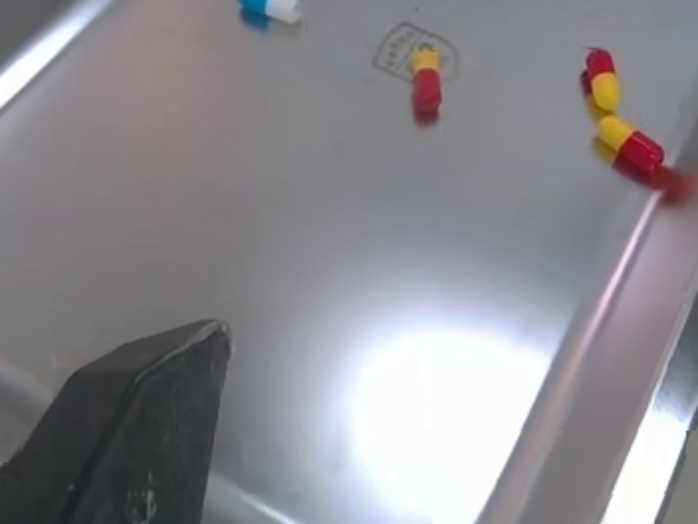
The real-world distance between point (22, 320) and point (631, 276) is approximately 14 centimeters.
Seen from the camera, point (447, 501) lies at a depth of 16 centimeters.
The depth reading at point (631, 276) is 18 centimeters.
